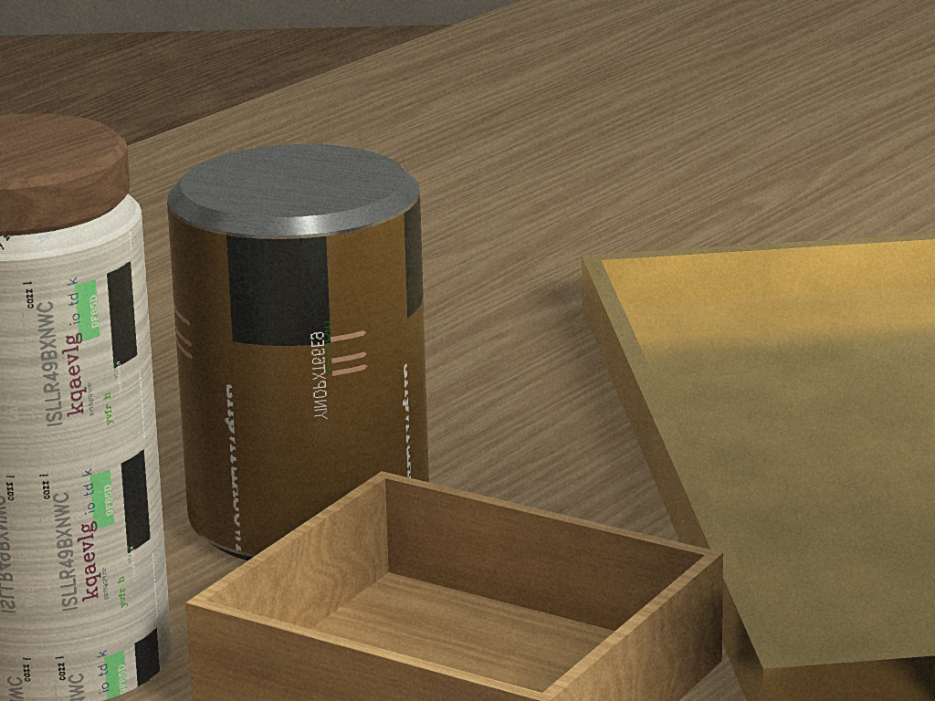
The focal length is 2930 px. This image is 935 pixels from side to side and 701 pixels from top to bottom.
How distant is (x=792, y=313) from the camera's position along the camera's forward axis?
3.412ft

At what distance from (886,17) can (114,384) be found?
2.375ft

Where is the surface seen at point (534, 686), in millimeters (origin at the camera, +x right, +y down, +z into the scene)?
(18, 91, 792)

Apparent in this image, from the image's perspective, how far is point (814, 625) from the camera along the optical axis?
2.693 ft

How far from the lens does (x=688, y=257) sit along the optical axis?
1.048 m

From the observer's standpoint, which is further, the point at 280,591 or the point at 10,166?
the point at 280,591

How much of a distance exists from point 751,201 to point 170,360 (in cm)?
26.4

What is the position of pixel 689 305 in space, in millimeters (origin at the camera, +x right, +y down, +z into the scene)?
(80, -16, 1050)

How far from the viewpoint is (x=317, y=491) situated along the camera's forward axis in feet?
2.808

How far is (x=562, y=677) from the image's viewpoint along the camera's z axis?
73.4 cm

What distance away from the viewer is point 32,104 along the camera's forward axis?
353.5 cm

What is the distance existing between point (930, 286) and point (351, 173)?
0.937ft

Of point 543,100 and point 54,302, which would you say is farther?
point 543,100

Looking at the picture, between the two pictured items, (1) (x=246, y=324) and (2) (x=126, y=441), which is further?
(1) (x=246, y=324)

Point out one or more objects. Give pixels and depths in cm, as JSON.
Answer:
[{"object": "tray", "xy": [457, 607], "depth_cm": 83.6}]

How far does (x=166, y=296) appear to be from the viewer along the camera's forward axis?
1.079m

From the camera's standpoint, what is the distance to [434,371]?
3.302 ft

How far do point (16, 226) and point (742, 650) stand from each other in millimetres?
225
